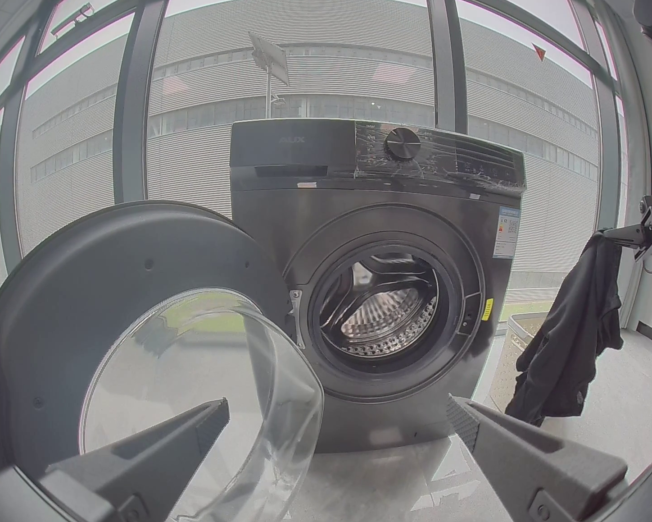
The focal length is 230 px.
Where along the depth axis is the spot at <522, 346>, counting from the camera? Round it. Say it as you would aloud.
Fifty-eight centimetres.
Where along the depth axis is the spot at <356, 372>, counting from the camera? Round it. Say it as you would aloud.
Forty-nine centimetres.
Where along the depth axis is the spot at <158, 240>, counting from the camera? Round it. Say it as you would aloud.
Seventeen centimetres.
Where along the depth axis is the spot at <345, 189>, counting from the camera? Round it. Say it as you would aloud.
Thirty-nine centimetres.
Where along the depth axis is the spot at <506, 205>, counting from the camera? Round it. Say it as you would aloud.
Forty centimetres.
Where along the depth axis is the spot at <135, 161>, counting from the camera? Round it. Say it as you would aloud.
Ninety-two centimetres.
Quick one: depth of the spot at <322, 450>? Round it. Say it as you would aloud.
Fifty-five centimetres.
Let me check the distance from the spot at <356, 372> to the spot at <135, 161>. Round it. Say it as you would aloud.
One hundred thirty-three centimetres.
